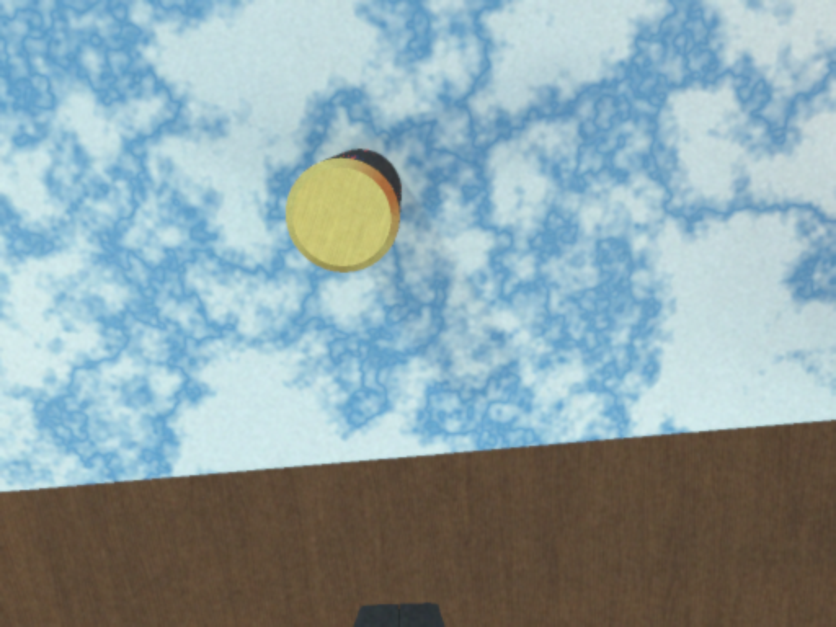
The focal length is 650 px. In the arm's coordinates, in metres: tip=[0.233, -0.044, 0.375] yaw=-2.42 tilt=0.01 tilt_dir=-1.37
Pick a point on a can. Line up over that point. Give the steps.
Can: at (345, 211)
Where the gripper would land: (404, 244)
Error right in the image ≈ -0.025 m
Error up in the image ≈ 0.039 m
Image right, in the arm's axes = (cos(yaw), sin(yaw)) = (cos(-2.42), sin(-2.42)) = (-0.751, -0.661)
Image up, in the arm's axes = (-sin(yaw), cos(yaw)) = (0.661, -0.751)
Move = error right · image right + error up · image up = -0.025 · (-0.751, -0.661) + 0.039 · (0.661, -0.751) = (0.045, -0.013) m
Goal = tip + move = (0.233, -0.044) + (0.045, -0.013) = (0.278, -0.057) m
Length of the move = √(0.045² + (-0.013)²) = 0.047 m
Lined up before the move (within 0.02 m)? 0.047 ≥ 0.02, so no
